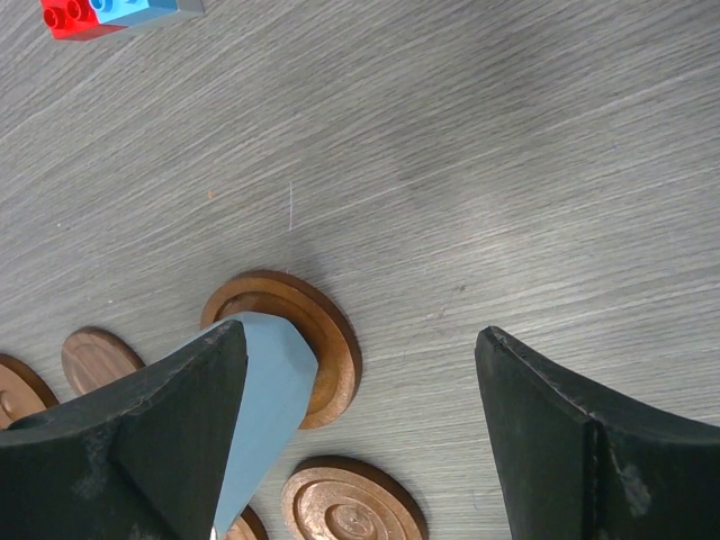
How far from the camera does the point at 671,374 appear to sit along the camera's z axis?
0.228m

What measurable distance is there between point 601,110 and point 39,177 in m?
0.349

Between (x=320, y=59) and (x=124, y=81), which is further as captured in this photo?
(x=124, y=81)

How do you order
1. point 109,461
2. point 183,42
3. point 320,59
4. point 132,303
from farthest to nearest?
point 132,303
point 183,42
point 320,59
point 109,461

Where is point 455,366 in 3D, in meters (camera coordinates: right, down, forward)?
(0.053, 0.054, 0.271)

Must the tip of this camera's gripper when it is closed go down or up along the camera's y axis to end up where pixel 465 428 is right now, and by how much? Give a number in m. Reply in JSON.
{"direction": "down", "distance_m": 0.073}

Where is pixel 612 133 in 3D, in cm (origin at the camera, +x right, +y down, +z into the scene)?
(10.6, -5.7, 20.1)

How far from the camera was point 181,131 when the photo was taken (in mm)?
280

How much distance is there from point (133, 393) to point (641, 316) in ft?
0.718

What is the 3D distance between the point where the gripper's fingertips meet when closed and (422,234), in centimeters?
11.2

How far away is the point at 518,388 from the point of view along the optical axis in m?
0.107

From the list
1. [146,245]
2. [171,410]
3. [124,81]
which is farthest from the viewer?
[146,245]

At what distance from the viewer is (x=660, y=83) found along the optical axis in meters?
0.189

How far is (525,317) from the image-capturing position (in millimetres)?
245

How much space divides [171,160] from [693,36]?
263mm

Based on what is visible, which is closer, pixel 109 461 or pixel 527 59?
pixel 109 461

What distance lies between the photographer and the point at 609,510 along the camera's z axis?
0.067 m

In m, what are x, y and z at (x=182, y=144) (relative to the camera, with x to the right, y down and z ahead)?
(-0.102, -0.072, 0.283)

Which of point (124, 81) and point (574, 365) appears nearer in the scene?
point (574, 365)

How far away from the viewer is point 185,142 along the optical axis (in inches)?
11.10

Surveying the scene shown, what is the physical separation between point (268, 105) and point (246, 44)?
0.100ft

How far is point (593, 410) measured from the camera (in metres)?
0.080

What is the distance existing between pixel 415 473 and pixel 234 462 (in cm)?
14.7

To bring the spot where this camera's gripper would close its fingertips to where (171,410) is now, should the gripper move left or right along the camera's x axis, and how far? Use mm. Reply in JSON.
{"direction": "left", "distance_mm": 37}

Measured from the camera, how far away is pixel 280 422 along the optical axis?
0.244m

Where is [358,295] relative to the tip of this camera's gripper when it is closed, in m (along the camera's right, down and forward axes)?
(-0.001, -0.006, 0.128)

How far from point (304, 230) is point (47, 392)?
0.320m
